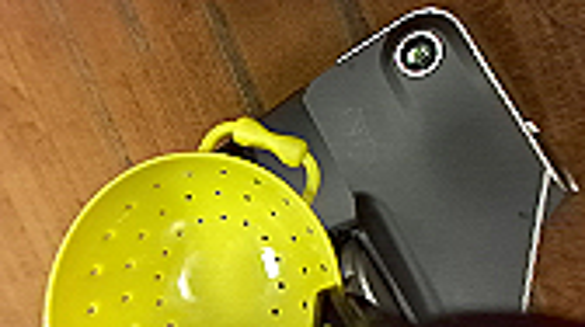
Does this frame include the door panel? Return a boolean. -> False
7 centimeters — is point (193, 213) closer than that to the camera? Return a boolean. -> False
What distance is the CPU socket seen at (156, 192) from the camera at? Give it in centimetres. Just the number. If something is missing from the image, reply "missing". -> missing
